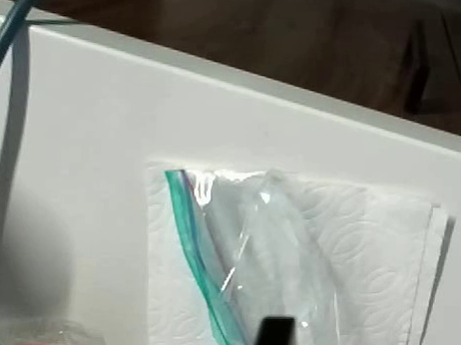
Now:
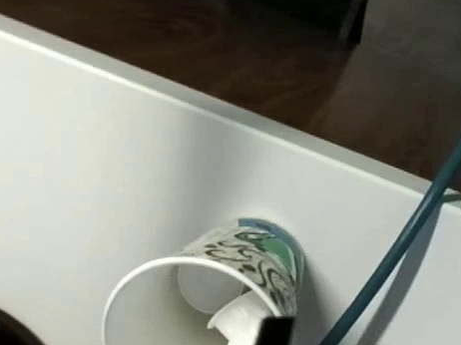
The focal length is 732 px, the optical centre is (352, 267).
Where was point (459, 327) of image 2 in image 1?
[84, 154]
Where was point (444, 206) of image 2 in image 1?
[32, 28]
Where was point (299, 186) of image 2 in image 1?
out of view
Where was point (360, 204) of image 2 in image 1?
out of view
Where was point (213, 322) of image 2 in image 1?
out of view
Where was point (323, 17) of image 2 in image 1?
out of view
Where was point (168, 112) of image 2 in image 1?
out of view
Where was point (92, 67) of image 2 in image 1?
out of view
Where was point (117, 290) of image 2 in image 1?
out of view
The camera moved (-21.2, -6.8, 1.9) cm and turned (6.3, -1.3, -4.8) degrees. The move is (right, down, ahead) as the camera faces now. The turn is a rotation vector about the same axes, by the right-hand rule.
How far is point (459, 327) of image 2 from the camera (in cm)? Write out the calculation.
Match in image 1: (84, 154)
Lens distortion: small
Corrected for the turn = (84, 154) rotated by (-6.3, 1.3, 4.8) degrees = (113, 215)
Disparity in x = 113 − 459 = -346 px
Pixels from centre = 113 − 352 = -239 px
Depth = (focal length × move right − pixels from centre × move ahead) ÷ disparity = (732 × (-21.2) − (-239) × 1.9) ÷ (-346) = (-15518.4 − (-454.1)) ÷ (-346) = -15064.3 ÷ (-346) = 43.5 cm
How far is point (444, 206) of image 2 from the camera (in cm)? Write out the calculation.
Match in image 1: (32, 28)
Lens distortion: small
Corrected for the turn = (32, 28) rotated by (-6.3, 1.3, 4.8) degrees = (78, 92)
Disparity in x = 78 − 444 = -366 px
Pixels from centre = 78 − 352 = -274 px
Depth = (focal length × move right − pixels from centre × move ahead) ÷ disparity = (732 × (-21.2) − (-274) × 1.9) ÷ (-366) = (-15518.4 − (-520.6)) ÷ (-366) = -14997.8 ÷ (-366) = 41.0 cm
